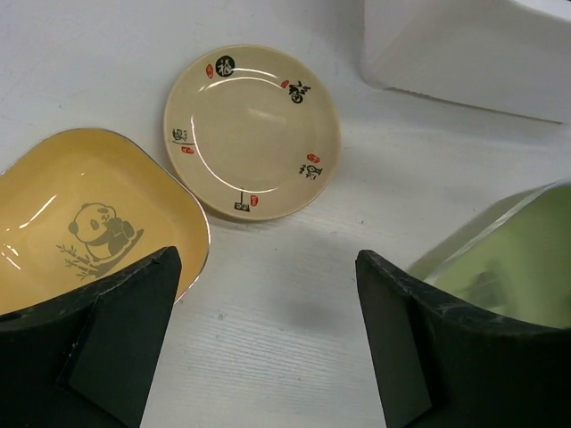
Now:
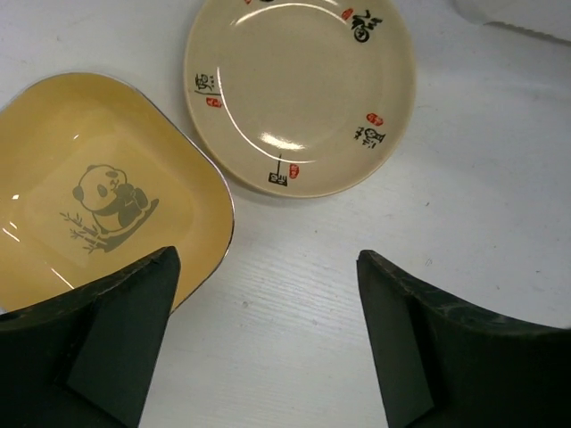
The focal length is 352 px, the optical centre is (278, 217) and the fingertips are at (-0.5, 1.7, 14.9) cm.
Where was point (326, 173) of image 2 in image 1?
[279, 200]
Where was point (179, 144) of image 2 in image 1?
[163, 180]
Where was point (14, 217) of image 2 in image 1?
[17, 247]
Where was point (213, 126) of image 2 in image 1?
[189, 167]
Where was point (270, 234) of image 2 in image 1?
[238, 253]
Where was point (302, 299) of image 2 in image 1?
[269, 309]
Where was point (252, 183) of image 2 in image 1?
[222, 210]
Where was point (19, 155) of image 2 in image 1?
[25, 197]
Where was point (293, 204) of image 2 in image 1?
[255, 228]
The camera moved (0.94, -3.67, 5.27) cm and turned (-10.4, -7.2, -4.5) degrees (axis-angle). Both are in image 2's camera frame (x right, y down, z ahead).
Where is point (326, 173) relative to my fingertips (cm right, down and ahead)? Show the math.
In image 1: (279, 200)
Lens distortion: small
Corrected for the turn = (279, 200) rotated by (10.4, 7.2, 4.5) degrees = (328, 136)
Parallax in y = 136 − 173 = -37 px
Pixels from centre = 136 − 217 = -81 px
Depth = (focal length × move down − pixels from centre × move ahead) ÷ parallax = (352 × (-3.67) − (-81) × 5.27) ÷ (-37) = (-1291.84 − (-426.87)) ÷ (-37) = -864.97 ÷ (-37) = 23.4 cm
Right of the camera = (x − centre x) × depth ÷ focal length = (326 − 278) × 23.4 ÷ 352 = 3.2 cm
Down from the camera = (y − centre y) × depth ÷ focal length = (173 − 217) × 23.4 ÷ 352 = -2.9 cm
From the fingertips = (right, down, depth) − fingertips = (3.2, -2.9, 23.4) − (-0.5, 1.7, 14.9) = (3.7, -4.6, 8.5) cm
Would closing now pinch that exact spot? no
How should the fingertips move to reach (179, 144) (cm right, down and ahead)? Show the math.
In image 1: (163, 180)
Lens distortion: small
Corrected for the turn = (163, 180) rotated by (10.4, 7.2, 4.5) degrees = (213, 108)
Parallax in y = 108 − 144 = -36 px
Pixels from centre = 108 − 217 = -109 px
Depth = (focal length × move down − pixels from centre × move ahead) ÷ parallax = (352 × (-3.67) − (-109) × 5.27) ÷ (-36) = (-1291.84 − (-574.43)) ÷ (-36) = -717.41 ÷ (-36) = 19.9 cm
Right of the camera = (x − centre x) × depth ÷ focal length = (179 − 278) × 19.9 ÷ 352 = -5.6 cm
Down from the camera = (y − centre y) × depth ÷ focal length = (144 − 217) × 19.9 ÷ 352 = -4.1 cm
From the fingertips = (right, down, depth) − fingertips = (-5.6, -4.1, 19.9) − (-0.5, 1.7, 14.9) = (-5.1, -5.8, 5.0) cm
Would closing now pinch that exact spot? no
